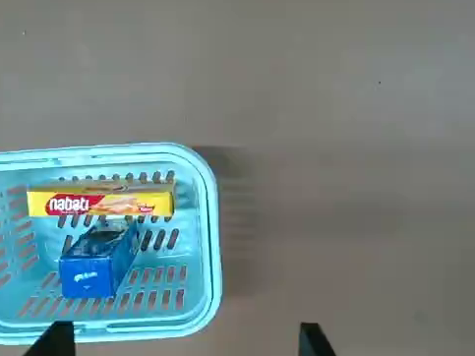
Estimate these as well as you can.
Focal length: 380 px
Operator: What lateral and vertical jog brings the TCP onto the line toward the long yellow box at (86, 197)? A rough figure will do.
Robot: 16 centimetres to the left and 2 centimetres up
Operator: How much more must the gripper move forward for its fingers to be level with the blue packet? A rough figure will do.
Robot: about 29 centimetres
Operator: Give the lateral move that would center the gripper on the blue packet. A rough figure will do.
Robot: 13 centimetres to the left
